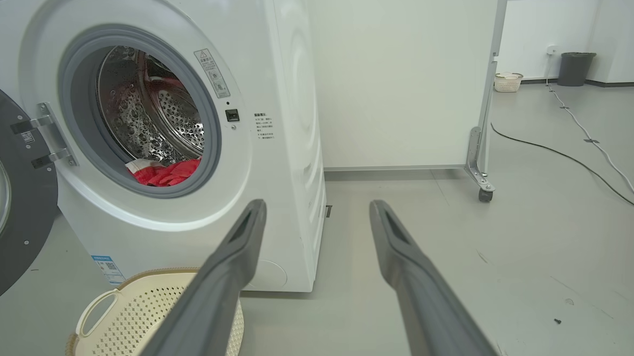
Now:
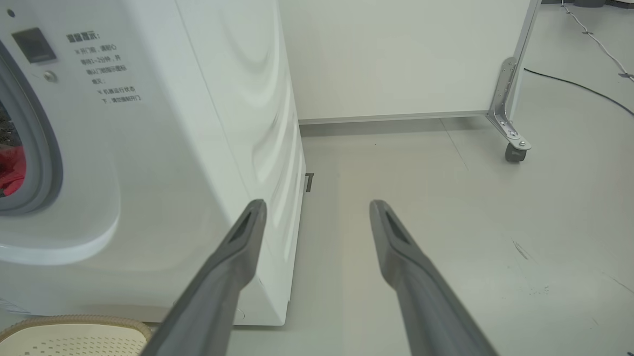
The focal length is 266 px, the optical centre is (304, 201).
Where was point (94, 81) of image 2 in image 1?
[257, 130]
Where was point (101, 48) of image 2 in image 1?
[265, 119]
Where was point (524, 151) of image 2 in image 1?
[490, 192]
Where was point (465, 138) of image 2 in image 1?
[450, 185]
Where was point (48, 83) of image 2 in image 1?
[231, 130]
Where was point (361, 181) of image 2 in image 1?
[368, 211]
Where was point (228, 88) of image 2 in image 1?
[298, 138]
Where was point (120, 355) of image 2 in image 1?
hidden
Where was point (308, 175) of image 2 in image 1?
[328, 206]
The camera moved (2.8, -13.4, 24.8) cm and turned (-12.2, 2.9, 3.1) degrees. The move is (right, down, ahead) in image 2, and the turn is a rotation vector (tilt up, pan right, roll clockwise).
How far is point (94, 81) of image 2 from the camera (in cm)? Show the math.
Same point in image 1: (257, 130)
Lens distortion: small
Corrected for the turn = (257, 130) rotated by (12.2, -2.9, -3.1) degrees = (233, 67)
Parallax in x = 233 - 94 = 139 px
Pixels from centre = 233 - 304 = -71 px
Depth = (focal length * move right - pixels from centre * move ahead) / parallax = (266 * 2.8 - (-71) * 24.8) / 139 = (744.8 - (-1760.8)) / 139 = 2505.6 / 139 = 18.0 cm
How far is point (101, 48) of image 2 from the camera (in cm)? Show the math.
Same point in image 1: (265, 119)
Lens distortion: small
Corrected for the turn = (265, 119) rotated by (12.2, -2.9, -3.1) degrees = (240, 53)
Parallax in x = 240 - 101 = 139 px
Pixels from centre = 240 - 304 = -64 px
Depth = (focal length * move right - pixels from centre * move ahead) / parallax = (266 * 2.8 - (-64) * 24.8) / 139 = (744.8 - (-1587.2)) / 139 = 2332 / 139 = 16.8 cm
